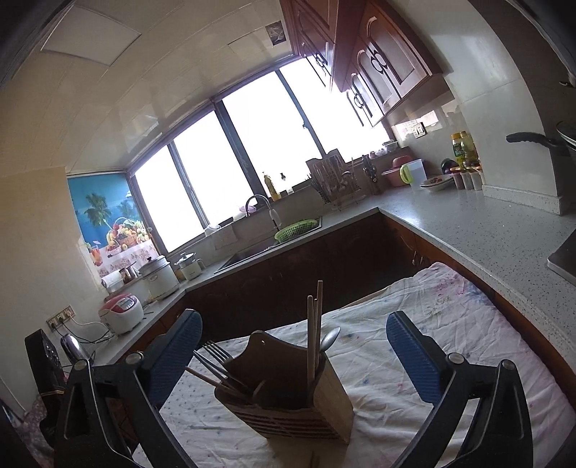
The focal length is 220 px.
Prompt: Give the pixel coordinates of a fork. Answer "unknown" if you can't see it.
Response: (214, 351)

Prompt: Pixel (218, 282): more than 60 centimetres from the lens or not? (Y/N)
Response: Y

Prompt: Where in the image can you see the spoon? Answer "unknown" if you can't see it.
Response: (329, 340)

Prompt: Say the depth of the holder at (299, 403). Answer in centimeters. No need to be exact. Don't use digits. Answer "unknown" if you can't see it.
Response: nineteen centimetres

